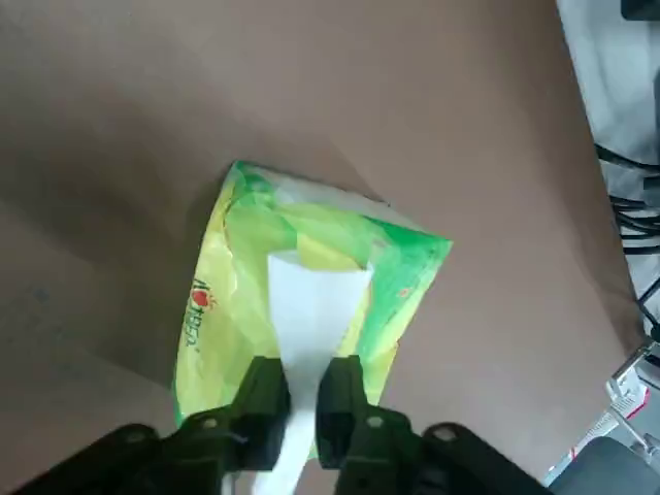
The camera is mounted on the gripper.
What's the camera's distance to point (454, 337)? Report lengths in centimeters.
30.2

From the camera, how far is point (100, 130)? Report lengths in centimeters.
16.1

i need the depth for point (165, 255)
Report lengths in centimeters.
19.0

